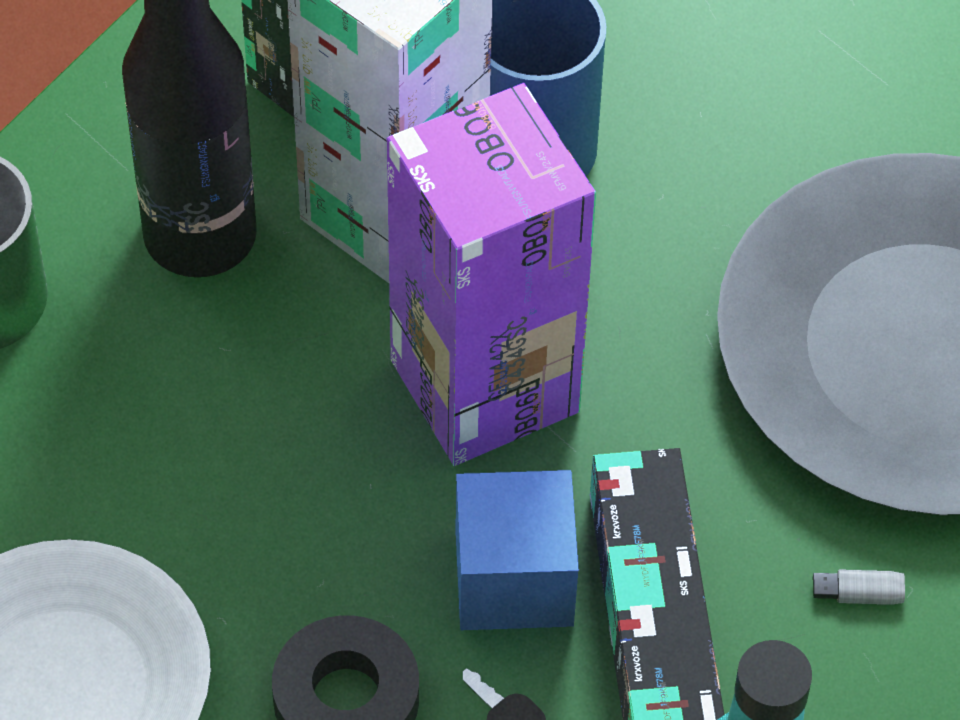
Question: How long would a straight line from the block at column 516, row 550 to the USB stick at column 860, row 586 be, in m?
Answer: 0.18

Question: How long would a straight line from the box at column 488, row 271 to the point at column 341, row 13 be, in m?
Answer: 0.15

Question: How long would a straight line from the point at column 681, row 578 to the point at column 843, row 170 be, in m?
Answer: 0.28

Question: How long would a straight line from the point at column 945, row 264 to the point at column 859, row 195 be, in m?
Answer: 0.06

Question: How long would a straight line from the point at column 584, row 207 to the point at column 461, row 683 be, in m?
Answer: 0.24

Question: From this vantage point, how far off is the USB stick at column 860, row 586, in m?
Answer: 1.56

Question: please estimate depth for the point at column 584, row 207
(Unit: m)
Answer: 1.47

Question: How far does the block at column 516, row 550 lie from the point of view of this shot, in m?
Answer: 1.52

